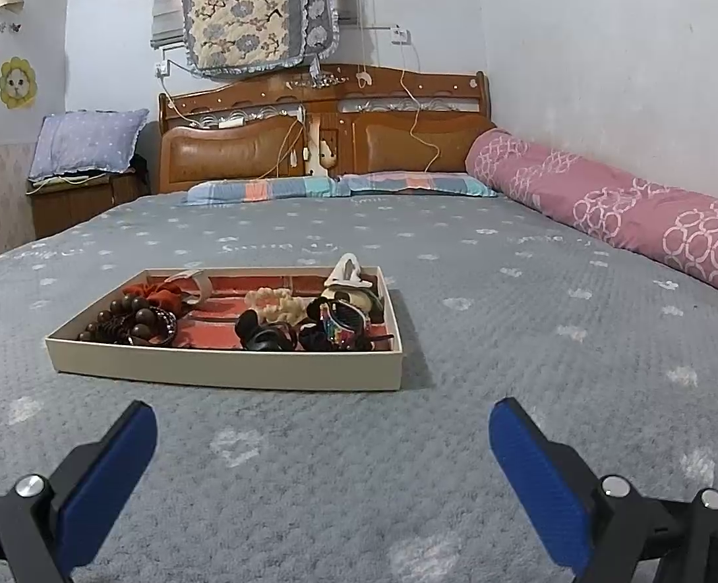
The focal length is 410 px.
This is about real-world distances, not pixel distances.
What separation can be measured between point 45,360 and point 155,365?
0.162 meters

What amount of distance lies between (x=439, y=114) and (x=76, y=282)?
1881mm

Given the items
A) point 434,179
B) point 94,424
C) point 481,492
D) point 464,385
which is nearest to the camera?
point 481,492

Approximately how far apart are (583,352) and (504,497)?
0.211m

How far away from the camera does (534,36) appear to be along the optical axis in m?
1.377

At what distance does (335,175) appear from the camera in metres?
1.935

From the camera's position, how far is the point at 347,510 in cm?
20.1

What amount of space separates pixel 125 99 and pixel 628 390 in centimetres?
254.1

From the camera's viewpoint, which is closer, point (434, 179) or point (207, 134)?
point (434, 179)

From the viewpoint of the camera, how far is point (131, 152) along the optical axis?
1726 millimetres

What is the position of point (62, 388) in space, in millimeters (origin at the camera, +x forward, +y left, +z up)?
(286, 263, -91)

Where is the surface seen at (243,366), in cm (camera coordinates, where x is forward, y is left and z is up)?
(30.5, 8.9, -5.9)

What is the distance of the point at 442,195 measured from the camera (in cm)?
159.4

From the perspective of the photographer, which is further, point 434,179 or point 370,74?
point 370,74

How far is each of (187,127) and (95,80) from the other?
763 mm

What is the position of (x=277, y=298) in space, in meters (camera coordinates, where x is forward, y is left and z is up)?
(0.451, 0.091, -0.008)

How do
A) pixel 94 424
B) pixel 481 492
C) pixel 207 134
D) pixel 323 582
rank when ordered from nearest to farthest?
pixel 323 582 < pixel 481 492 < pixel 94 424 < pixel 207 134

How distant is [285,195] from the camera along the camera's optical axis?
5.116 ft

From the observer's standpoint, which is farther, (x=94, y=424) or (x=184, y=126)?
(x=184, y=126)

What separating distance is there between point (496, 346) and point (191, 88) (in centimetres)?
219.4

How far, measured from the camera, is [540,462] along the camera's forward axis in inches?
3.31

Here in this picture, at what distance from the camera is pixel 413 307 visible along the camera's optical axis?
0.482 m

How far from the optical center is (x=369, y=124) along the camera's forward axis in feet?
6.323
